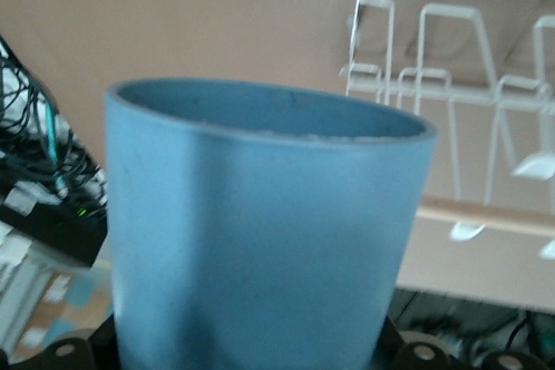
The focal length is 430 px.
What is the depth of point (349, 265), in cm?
8.5
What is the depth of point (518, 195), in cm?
56.0
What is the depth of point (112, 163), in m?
0.087
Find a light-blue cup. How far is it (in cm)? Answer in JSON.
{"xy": [263, 201], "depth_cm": 7.5}
